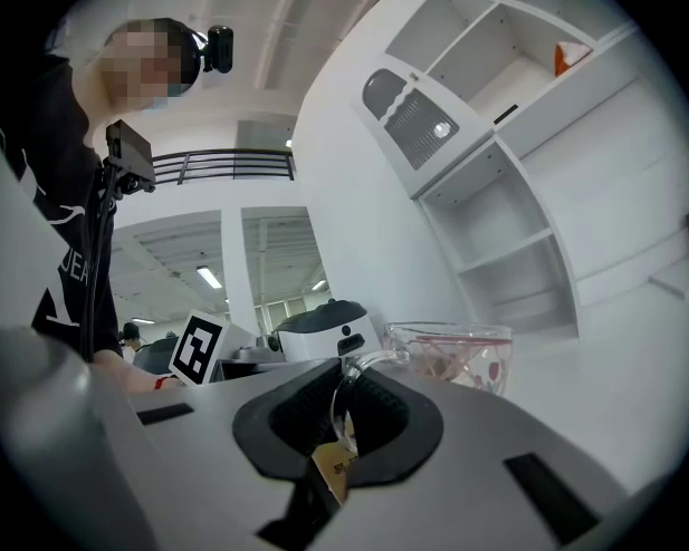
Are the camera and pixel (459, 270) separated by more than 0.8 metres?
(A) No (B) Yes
A

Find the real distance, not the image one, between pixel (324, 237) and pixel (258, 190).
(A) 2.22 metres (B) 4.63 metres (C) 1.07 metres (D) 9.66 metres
C

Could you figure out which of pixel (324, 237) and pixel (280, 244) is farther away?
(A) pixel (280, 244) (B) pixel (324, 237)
A

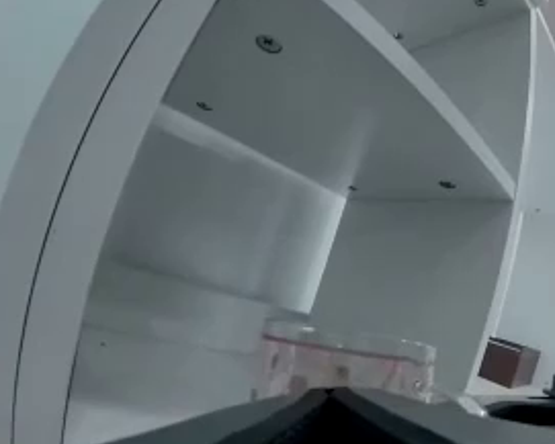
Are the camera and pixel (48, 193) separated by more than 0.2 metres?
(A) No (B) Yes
A

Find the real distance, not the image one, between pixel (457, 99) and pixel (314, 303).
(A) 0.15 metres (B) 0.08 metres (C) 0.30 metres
C

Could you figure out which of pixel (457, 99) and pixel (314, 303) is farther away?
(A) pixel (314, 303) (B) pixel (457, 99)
A

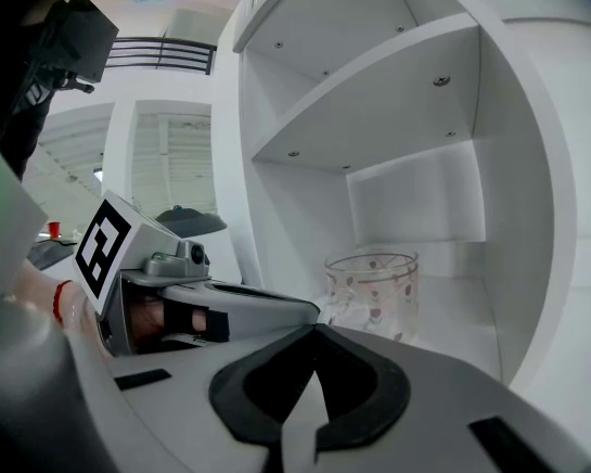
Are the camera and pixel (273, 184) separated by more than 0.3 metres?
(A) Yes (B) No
B

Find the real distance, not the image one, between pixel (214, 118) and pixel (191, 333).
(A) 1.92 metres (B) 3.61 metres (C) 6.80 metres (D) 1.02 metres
A

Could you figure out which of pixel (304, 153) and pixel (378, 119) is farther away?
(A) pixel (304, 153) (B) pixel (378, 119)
A

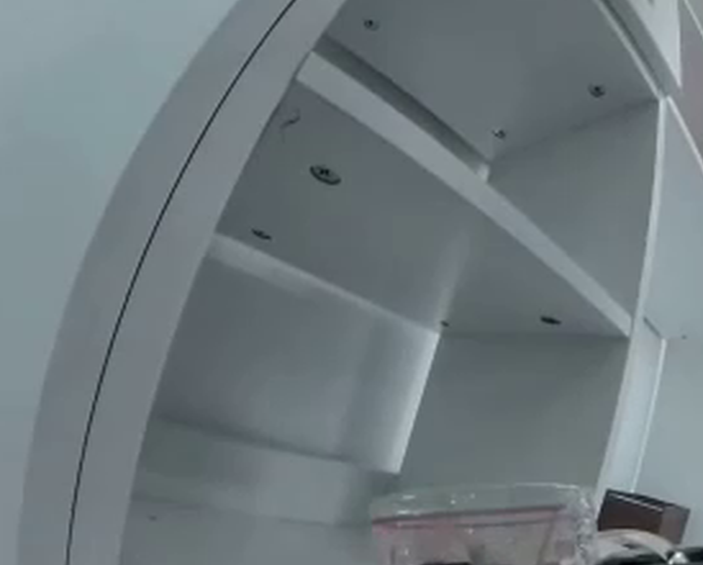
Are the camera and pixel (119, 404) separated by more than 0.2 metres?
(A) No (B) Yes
A

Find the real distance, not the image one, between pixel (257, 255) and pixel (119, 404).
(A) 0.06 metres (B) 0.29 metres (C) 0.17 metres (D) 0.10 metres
B

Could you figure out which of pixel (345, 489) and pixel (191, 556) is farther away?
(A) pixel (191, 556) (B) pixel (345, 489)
B

